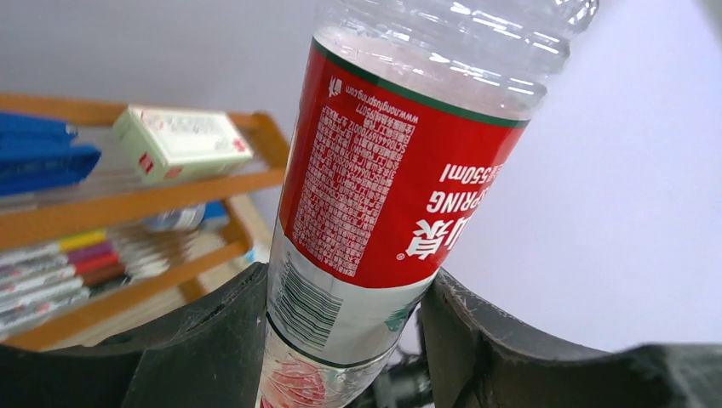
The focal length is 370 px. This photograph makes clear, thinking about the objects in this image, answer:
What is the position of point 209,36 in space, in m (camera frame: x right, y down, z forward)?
(-0.173, -0.189, 0.402)

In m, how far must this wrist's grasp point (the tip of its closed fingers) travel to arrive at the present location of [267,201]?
0.78

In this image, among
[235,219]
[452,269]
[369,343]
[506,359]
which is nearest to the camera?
[506,359]

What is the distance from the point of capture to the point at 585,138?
66.6cm

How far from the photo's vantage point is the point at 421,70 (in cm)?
7.5

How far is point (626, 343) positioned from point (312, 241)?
829 mm

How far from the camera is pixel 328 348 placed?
113 mm

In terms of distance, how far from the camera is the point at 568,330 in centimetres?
72.5

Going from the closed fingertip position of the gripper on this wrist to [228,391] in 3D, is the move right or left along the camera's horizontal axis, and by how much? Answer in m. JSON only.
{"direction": "left", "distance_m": 0.026}

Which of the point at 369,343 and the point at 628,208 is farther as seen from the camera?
the point at 628,208

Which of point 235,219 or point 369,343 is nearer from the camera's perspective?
point 369,343

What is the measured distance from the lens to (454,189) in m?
0.09

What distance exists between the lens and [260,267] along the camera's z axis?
0.13 meters

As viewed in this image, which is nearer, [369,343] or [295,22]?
[369,343]

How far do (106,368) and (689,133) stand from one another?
2.741 ft

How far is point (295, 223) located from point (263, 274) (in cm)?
3.2

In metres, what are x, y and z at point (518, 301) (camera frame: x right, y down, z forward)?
(0.312, 0.191, 0.745)

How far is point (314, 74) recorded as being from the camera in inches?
3.32

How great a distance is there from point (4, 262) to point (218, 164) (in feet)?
0.60

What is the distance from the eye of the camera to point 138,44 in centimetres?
35.2

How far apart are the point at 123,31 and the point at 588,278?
805mm

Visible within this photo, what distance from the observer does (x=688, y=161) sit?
2.062 feet

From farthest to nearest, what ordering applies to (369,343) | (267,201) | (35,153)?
(267,201) → (35,153) → (369,343)

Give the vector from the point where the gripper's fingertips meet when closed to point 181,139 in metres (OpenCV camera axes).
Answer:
(-0.146, -0.080, 0.155)

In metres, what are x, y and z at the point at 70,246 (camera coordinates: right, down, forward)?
(-0.276, 0.036, 0.338)

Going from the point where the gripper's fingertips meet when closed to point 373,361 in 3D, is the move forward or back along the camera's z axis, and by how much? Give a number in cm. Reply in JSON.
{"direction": "back", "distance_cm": 2.4}

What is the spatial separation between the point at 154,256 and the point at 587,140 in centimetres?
71.5
